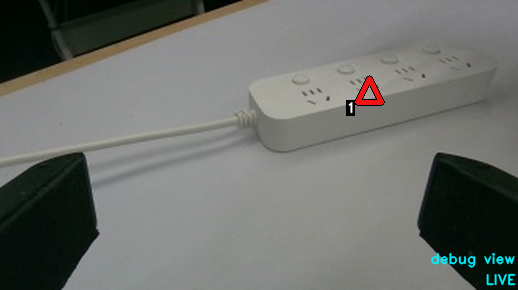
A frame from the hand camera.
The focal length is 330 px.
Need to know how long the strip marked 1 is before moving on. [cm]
Roughly 20.3 cm at its longest.
